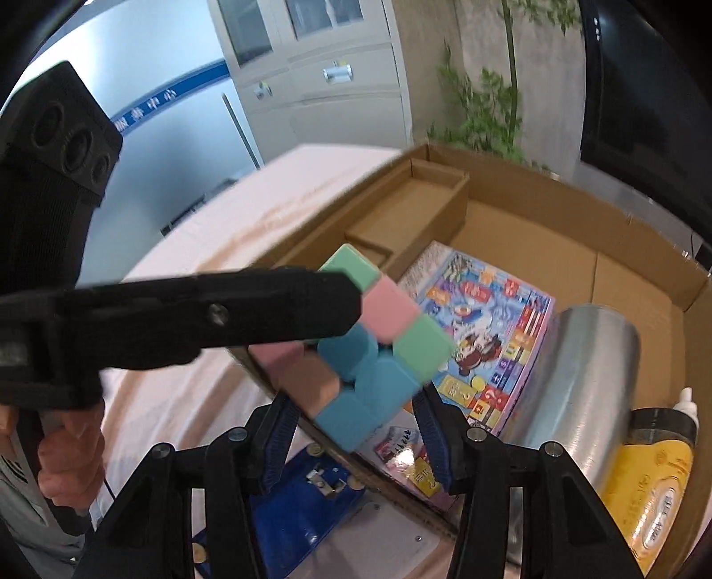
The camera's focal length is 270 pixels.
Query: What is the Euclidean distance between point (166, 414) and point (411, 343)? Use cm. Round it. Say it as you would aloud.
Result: thirty-two centimetres
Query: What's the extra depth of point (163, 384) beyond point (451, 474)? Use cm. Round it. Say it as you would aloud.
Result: twenty-two centimetres
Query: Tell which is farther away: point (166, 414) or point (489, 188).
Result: point (489, 188)
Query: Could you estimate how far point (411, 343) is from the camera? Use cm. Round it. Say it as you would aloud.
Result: ten centimetres
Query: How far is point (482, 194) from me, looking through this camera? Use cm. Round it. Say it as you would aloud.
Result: thirty-five centimetres
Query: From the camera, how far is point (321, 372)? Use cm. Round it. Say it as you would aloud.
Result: ten centimetres
